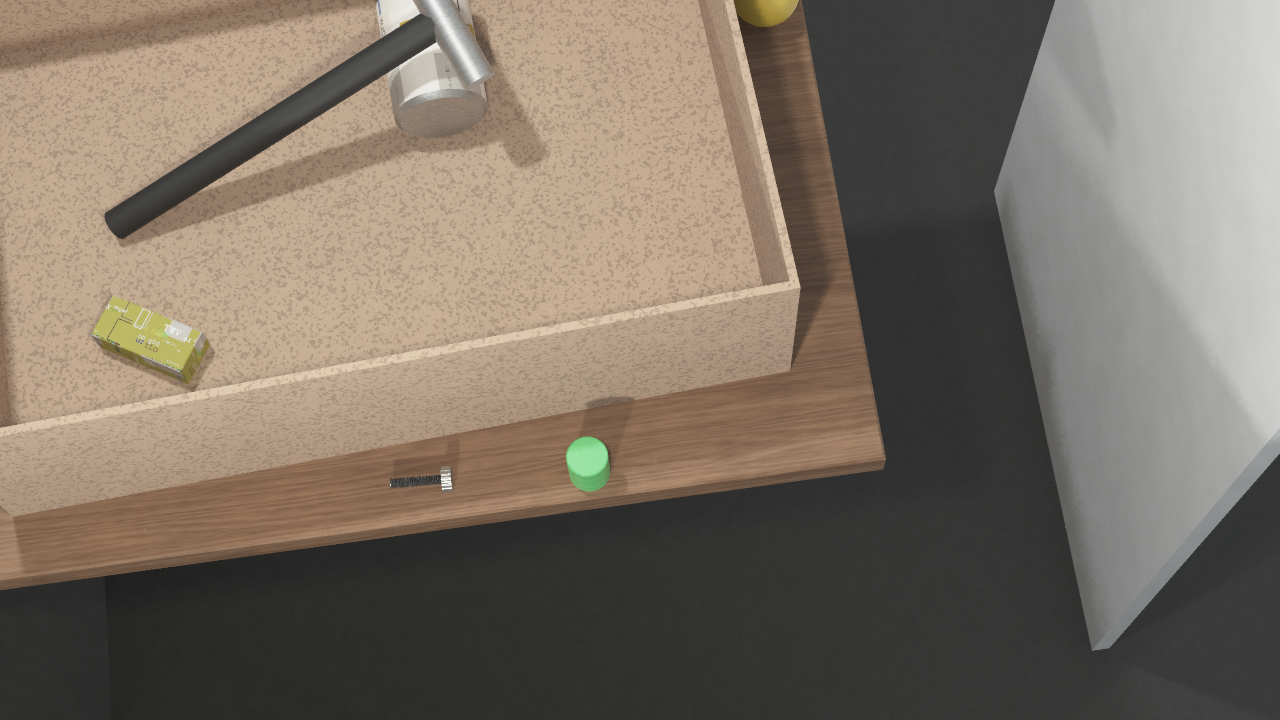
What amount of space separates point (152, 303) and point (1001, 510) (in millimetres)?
1148

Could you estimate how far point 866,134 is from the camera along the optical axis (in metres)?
2.589

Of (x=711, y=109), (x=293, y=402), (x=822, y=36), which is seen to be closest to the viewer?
(x=293, y=402)

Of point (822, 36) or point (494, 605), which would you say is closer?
point (494, 605)

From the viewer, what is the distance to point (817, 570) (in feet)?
7.873

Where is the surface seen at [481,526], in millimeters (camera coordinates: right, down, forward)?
(-185, 194, 2428)

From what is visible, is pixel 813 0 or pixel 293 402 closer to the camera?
pixel 293 402

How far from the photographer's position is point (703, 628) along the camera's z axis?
2.380 metres

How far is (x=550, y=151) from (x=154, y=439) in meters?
0.399

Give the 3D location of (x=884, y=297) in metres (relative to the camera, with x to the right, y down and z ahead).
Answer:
(0.295, -0.076, 2.514)

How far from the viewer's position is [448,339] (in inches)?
63.38

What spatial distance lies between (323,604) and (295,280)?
0.849m

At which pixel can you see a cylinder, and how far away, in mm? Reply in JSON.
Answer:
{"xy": [588, 463], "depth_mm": 1533}

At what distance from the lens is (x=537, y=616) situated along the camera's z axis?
238.9 centimetres

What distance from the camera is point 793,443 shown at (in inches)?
62.08

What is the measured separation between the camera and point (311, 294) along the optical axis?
1.626 meters

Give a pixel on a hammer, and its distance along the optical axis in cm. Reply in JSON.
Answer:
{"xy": [309, 105], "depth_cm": 158.4}

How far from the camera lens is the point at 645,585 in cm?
239.9

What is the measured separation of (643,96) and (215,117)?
34.6 cm
